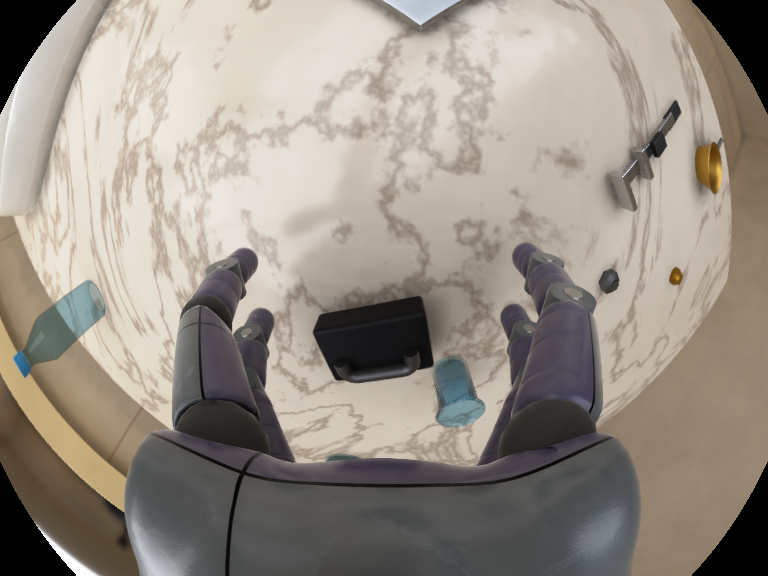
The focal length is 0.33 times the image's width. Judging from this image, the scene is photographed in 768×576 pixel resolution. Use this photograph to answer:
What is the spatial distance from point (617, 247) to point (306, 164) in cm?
29.6

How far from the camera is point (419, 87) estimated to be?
13.3cm

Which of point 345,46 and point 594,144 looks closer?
point 345,46

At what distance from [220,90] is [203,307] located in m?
0.18

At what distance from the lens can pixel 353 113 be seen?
0.14 m

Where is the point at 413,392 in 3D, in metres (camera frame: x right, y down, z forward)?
(0.032, 0.115, 0.261)

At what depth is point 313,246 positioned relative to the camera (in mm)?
187

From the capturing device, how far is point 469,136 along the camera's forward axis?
0.15 m

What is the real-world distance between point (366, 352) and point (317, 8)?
27.6 centimetres

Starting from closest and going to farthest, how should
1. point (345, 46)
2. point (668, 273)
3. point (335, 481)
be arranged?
point (335, 481), point (345, 46), point (668, 273)

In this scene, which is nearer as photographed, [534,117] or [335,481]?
[335,481]

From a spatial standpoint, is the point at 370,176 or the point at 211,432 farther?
the point at 370,176

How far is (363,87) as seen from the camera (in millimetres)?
133

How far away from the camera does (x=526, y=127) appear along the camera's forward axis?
5.53 inches

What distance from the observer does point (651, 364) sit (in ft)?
0.89

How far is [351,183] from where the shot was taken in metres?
0.17

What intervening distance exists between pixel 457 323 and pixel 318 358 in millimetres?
137

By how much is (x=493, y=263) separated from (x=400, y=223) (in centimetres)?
8.2

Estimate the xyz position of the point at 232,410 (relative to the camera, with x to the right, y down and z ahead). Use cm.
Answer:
(-3.2, 2.6, 4.2)

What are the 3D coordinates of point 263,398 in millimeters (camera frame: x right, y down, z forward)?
(-54, 49, 97)

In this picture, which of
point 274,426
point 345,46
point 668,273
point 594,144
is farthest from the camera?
point 668,273

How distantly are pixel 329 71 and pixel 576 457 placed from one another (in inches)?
8.35

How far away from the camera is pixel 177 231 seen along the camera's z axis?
0.18 m
